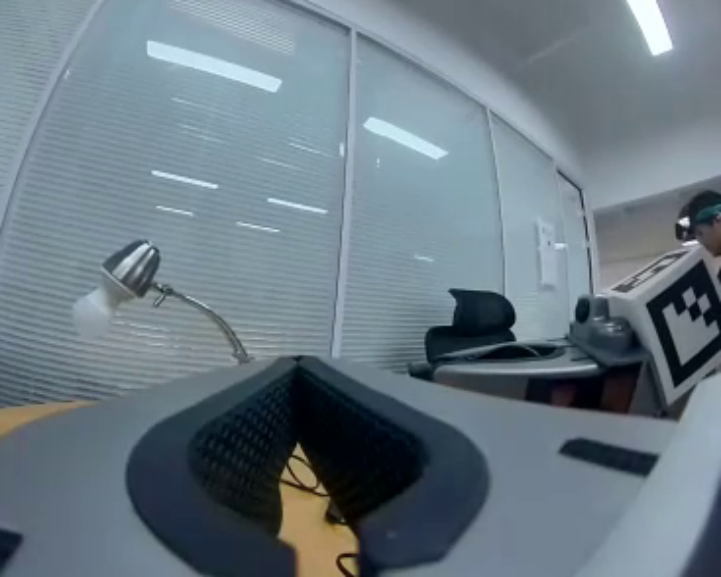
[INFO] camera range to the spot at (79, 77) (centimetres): 50.0
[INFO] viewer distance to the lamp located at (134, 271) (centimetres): 26.1
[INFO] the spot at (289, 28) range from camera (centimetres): 92.5
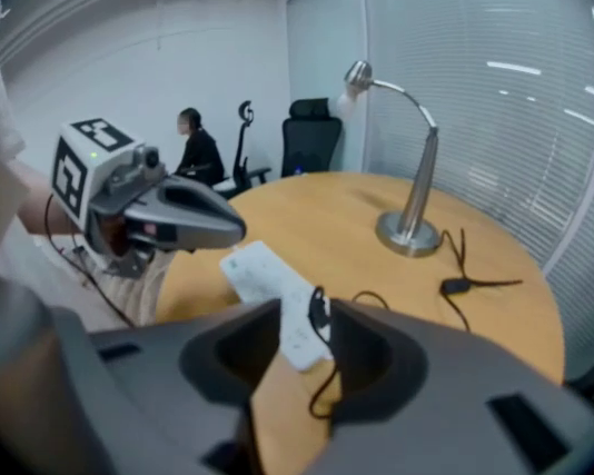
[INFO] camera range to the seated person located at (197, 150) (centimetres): 115.1
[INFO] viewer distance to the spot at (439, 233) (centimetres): 36.6
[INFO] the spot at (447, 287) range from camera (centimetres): 22.6
